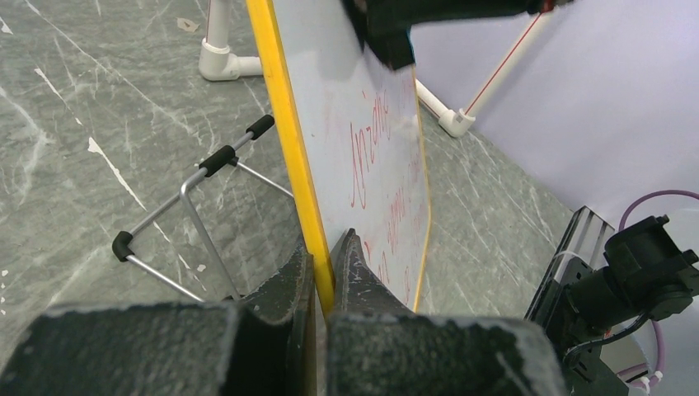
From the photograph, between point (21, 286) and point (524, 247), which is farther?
point (524, 247)

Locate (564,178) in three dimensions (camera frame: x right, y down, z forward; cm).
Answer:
(41.7, -4.2, 68.4)

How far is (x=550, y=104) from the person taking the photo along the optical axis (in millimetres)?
651

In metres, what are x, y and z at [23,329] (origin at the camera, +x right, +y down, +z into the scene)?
(-0.213, 0.085, 0.230)

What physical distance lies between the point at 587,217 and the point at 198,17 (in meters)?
0.76

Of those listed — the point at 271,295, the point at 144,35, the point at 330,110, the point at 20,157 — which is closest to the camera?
the point at 271,295

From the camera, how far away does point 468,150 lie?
640mm

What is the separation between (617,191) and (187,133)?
715 mm

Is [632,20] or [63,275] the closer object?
[63,275]

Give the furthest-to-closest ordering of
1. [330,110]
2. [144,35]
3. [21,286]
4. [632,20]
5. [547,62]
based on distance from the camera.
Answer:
[547,62], [632,20], [144,35], [21,286], [330,110]

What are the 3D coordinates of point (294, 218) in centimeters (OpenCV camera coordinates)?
(-5.8, 1.9, 38.1)

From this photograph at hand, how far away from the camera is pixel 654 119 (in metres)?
0.57

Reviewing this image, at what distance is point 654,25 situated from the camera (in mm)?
526

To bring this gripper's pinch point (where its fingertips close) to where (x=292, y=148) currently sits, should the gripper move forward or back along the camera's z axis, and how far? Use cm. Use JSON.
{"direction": "back", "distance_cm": 3.8}

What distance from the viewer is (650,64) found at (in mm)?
544

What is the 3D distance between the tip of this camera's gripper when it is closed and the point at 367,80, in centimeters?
9.7

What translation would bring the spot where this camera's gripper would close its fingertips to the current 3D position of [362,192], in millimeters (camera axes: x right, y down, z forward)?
(13, -21, 19)

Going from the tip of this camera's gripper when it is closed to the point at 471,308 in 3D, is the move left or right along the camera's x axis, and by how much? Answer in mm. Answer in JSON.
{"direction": "right", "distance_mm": 144}

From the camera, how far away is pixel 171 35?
0.50 metres

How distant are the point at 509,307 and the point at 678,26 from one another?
482 mm

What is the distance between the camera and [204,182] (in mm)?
363

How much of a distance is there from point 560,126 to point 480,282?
0.40 metres

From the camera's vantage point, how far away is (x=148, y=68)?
43.7 cm

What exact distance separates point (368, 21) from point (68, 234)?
27.9 cm

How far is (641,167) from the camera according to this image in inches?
23.72

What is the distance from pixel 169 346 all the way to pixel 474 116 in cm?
64.9

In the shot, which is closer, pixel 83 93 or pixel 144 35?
pixel 83 93
